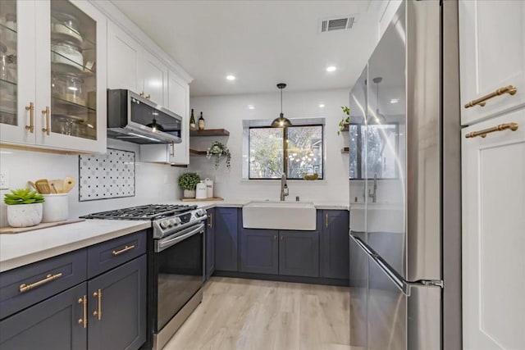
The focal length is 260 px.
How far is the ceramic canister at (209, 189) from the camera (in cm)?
371.3
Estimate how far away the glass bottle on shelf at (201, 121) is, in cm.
378.3
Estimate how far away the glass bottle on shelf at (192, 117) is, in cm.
378.7
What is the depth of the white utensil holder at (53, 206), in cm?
167.5
